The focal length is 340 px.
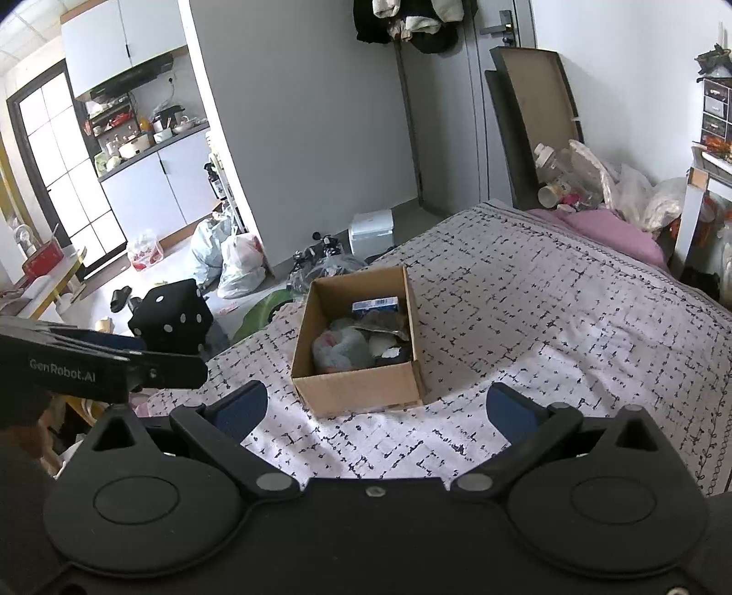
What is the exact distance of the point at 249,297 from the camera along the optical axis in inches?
60.72

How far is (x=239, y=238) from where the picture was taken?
146.2cm

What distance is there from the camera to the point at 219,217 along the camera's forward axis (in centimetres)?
163.1

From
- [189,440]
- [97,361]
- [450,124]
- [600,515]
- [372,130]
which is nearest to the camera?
[600,515]

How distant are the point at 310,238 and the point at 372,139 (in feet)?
1.919

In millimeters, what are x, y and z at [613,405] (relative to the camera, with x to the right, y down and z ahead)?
(306, 134, 347)

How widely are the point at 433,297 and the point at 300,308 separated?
24.9 cm

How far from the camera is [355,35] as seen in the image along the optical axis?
1.214 m

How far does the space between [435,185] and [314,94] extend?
798 mm

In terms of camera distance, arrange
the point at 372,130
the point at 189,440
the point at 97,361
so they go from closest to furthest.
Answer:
the point at 189,440 < the point at 97,361 < the point at 372,130

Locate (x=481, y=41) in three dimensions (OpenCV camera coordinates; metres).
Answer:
(0.414, -1.016, 1.001)

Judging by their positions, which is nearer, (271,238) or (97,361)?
(97,361)

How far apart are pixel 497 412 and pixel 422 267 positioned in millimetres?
571

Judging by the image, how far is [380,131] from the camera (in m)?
1.566

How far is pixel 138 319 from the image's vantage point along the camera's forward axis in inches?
45.29

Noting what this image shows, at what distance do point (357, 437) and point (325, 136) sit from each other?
138.3cm

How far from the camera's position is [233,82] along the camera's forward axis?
3.523 feet

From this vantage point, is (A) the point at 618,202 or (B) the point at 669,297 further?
(A) the point at 618,202

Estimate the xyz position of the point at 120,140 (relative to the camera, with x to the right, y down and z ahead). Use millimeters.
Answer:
(-2011, -1266, 1892)

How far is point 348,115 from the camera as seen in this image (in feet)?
4.692

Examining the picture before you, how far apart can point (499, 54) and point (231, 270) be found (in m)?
1.409

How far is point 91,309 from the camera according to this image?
189.1 cm

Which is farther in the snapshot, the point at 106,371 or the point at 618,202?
the point at 618,202
